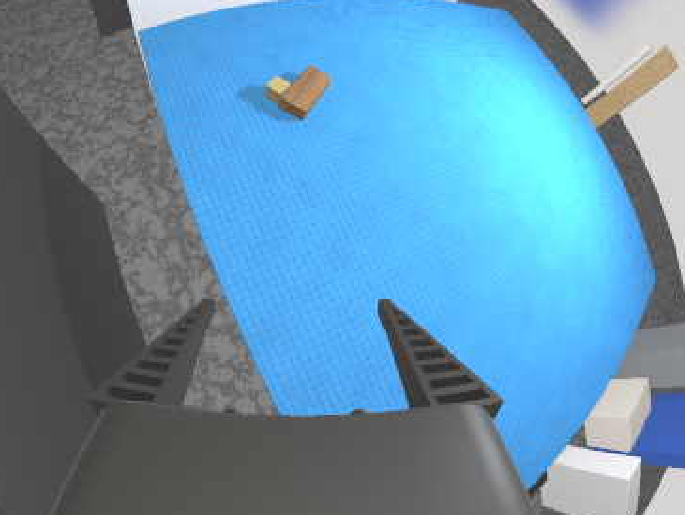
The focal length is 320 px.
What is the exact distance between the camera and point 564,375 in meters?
0.530

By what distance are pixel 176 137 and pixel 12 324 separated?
0.378 m

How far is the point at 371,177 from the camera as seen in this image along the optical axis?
1.571ft

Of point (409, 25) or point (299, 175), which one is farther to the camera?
point (409, 25)

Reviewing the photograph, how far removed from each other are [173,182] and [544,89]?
1294mm

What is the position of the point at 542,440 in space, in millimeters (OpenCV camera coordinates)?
(412, 362, 483)

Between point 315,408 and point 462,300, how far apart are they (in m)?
0.275

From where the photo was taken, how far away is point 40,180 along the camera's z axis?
1.483 ft

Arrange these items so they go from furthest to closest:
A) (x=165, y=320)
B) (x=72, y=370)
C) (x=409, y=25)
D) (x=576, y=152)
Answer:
(x=165, y=320) → (x=576, y=152) → (x=409, y=25) → (x=72, y=370)

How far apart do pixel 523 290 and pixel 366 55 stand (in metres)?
0.540

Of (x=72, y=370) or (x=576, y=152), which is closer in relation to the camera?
(x=72, y=370)

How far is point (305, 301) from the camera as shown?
16.00 inches

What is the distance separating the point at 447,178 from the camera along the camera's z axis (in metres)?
0.526

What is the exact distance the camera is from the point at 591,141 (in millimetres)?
792

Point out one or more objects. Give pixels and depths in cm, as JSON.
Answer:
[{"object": "block", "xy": [277, 89], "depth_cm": 43.4}]

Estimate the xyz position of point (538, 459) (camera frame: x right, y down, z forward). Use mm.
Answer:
(409, 402, 473)

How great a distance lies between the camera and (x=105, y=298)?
2.189ft

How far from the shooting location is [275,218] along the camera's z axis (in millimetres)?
418
